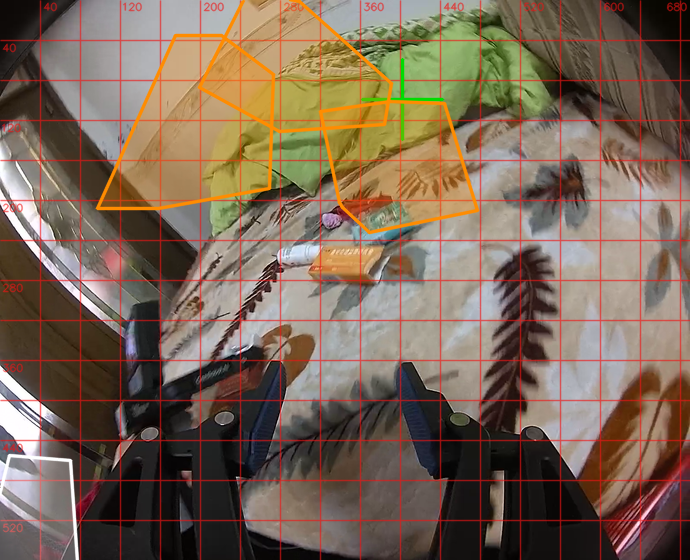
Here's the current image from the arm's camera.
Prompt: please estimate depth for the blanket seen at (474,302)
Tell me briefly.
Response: 20.6 cm, roughly.

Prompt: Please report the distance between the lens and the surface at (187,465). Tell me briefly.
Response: That's 6.1 cm.

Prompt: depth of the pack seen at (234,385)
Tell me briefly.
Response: Maybe 30.1 cm.

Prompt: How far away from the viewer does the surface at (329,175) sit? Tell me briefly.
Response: About 62.5 cm from the camera.

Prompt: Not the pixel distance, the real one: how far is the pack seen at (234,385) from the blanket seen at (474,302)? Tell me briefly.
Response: roughly 28.5 cm

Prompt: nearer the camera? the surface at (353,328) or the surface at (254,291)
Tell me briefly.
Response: The surface at (353,328) is nearer the lens.

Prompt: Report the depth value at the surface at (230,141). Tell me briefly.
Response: 61.3 cm from the camera.

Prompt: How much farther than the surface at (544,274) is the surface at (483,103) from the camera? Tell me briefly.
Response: By about 25.9 cm.

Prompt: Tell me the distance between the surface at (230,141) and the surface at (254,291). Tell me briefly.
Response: About 49.8 cm, straight-line.

